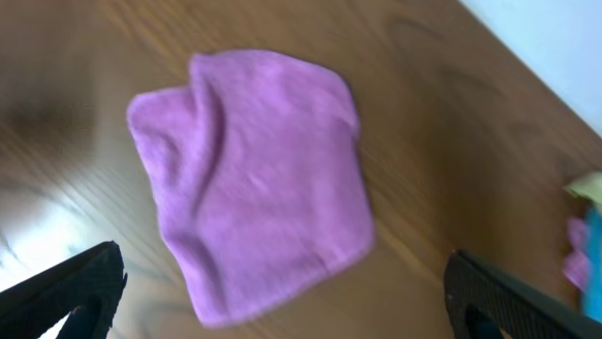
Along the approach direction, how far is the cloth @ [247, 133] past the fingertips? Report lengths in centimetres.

29.7 cm

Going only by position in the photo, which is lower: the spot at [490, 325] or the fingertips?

the spot at [490, 325]

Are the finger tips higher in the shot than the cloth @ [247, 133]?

no

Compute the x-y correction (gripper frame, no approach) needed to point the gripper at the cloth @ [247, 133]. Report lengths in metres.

left by 0.043 m; down by 0.075 m

